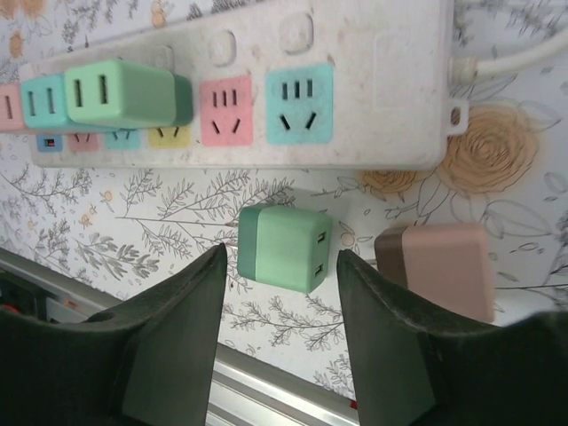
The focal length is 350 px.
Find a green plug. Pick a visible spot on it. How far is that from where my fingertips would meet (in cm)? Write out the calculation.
Where the fingertips would meet: at (281, 256), depth ≈ 14.9 cm
Green plug: at (284, 248), depth ≈ 17.9 cm
Forward = object depth - fingertip depth = 17.9 - 14.9 = 3.0 cm
Right of the fingertips ≈ 0.1 cm
Down from the fingertips ≈ -0.1 cm
Distance = √(forward² + right² + down²) = √(3.0² + 0.1² + (-0.1)²) = 3.0 cm
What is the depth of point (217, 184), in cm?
22.7
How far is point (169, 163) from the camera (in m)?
0.204
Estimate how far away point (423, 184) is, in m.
0.167
